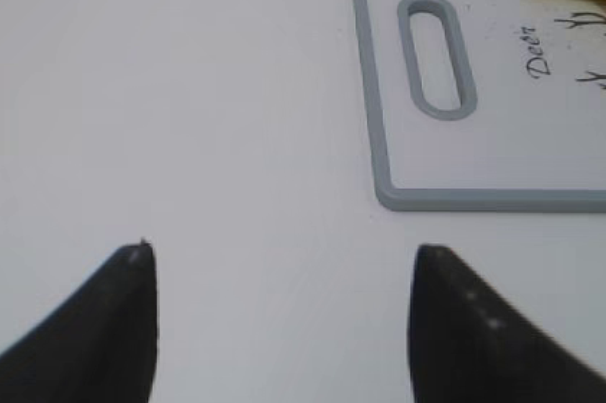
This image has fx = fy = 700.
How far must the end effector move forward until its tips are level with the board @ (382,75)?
The board @ (382,75) is 32.6 centimeters ahead.
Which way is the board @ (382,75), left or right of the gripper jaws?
My answer: right.
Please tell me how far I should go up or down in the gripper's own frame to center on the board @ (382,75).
Move the gripper 6.2 centimeters down.
